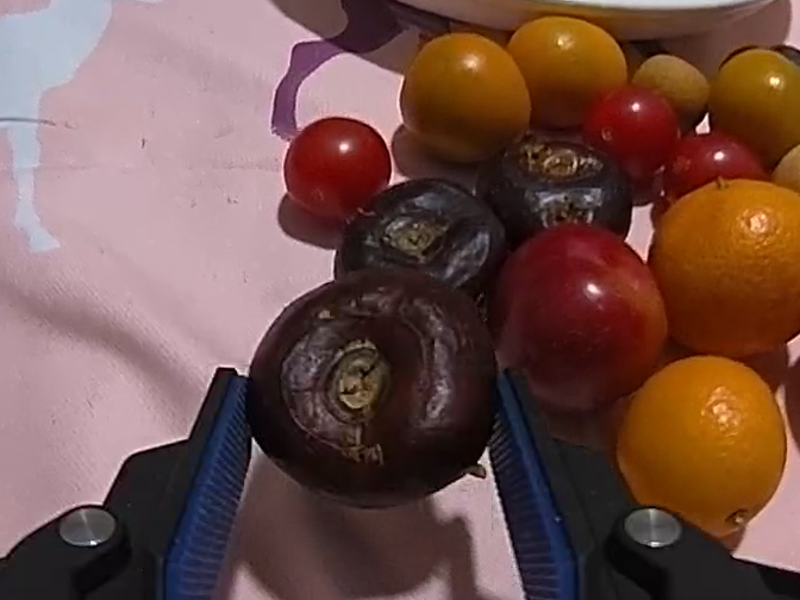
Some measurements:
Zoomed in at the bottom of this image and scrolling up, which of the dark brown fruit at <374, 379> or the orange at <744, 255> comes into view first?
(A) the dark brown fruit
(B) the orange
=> (A) the dark brown fruit
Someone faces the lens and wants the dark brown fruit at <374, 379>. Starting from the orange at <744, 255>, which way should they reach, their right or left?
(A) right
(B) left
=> (A) right
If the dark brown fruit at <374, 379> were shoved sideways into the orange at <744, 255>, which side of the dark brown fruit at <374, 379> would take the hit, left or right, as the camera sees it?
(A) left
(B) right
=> (B) right
